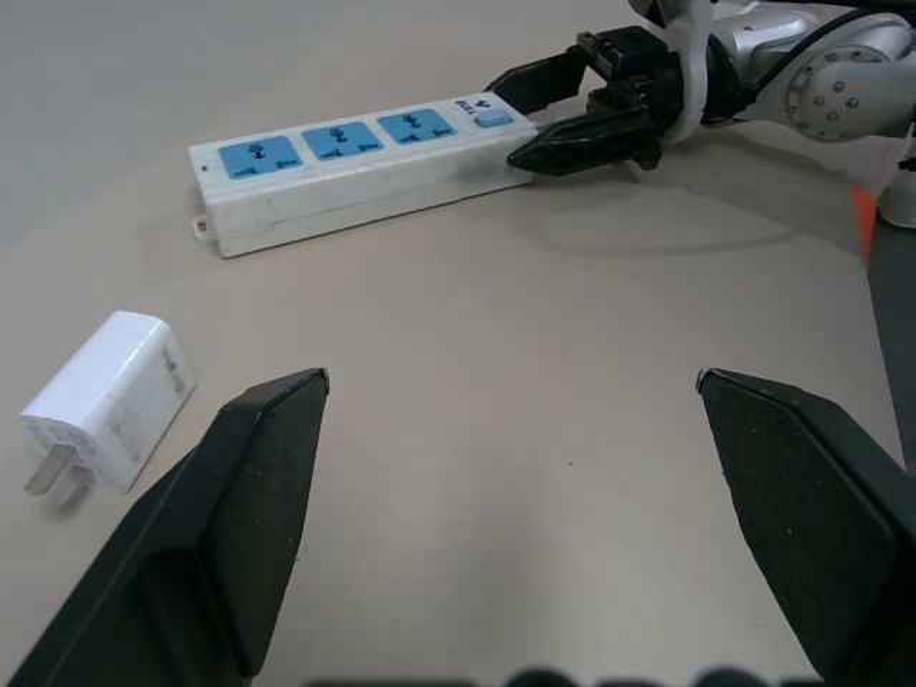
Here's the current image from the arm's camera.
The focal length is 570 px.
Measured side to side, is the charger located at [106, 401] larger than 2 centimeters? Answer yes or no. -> yes
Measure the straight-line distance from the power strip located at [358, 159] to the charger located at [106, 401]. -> ~0.16 meters
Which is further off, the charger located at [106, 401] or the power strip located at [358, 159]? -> the power strip
